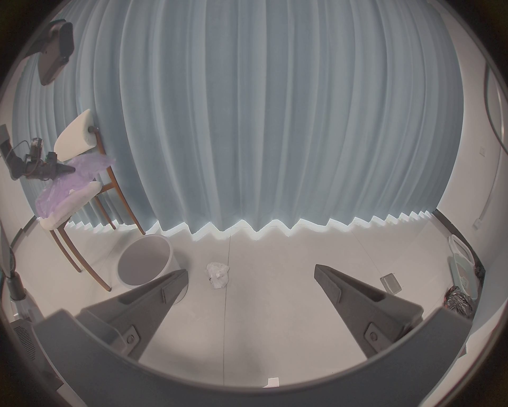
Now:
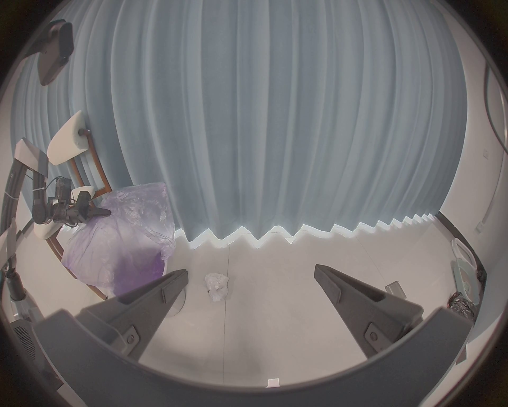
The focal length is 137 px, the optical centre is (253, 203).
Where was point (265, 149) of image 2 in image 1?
[263, 147]
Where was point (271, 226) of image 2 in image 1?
[269, 219]
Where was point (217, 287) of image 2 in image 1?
[218, 275]
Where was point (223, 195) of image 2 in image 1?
[225, 190]
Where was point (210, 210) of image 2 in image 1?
[212, 204]
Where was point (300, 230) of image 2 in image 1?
[297, 224]
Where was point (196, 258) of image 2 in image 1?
[198, 250]
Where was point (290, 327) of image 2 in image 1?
[287, 313]
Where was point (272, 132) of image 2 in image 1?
[269, 132]
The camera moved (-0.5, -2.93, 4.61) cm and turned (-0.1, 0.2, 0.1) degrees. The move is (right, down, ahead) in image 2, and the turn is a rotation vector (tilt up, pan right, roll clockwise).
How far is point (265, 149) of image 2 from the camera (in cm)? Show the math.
Match in image 1: (263, 147)
Lens distortion: small
Corrected for the turn = (263, 147) rotated by (0.1, -0.2, -0.1) degrees = (262, 147)
Disparity in x = 262 - 265 = -3 px, too small to triangulate
Depth by eye ≈ 46.3 cm
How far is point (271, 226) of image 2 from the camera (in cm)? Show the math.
Match in image 1: (269, 219)
Lens distortion: small
Corrected for the turn = (269, 219) rotated by (0.1, -0.2, -0.1) degrees = (269, 219)
Disparity in y = 219 - 226 = -7 px, too small to triangulate
Depth by eye ≈ 74.6 cm
